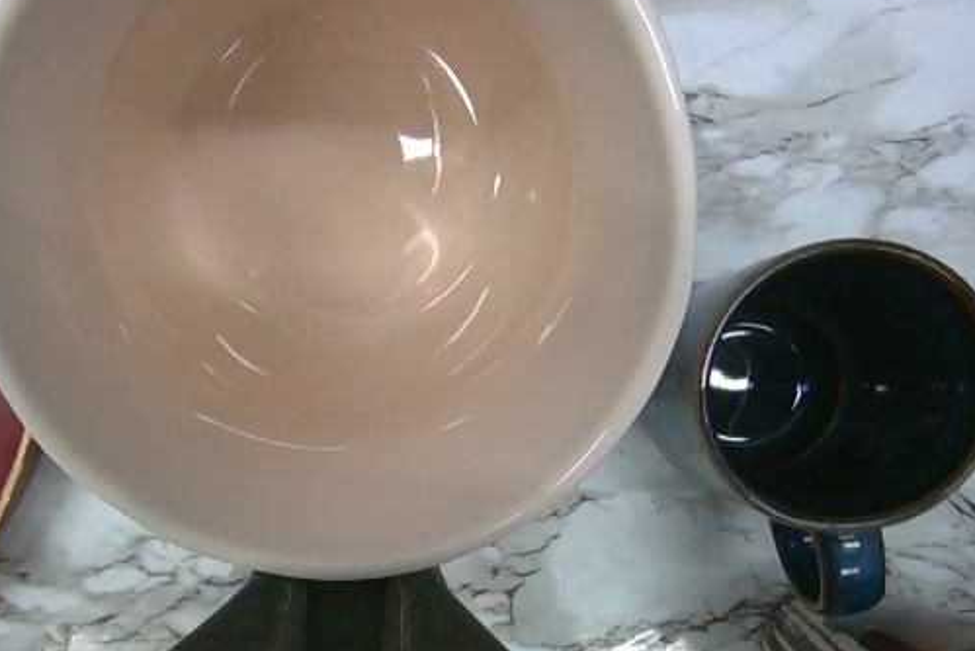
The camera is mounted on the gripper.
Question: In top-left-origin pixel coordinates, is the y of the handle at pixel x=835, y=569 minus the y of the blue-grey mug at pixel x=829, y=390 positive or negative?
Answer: positive

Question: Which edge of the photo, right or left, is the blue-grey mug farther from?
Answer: left

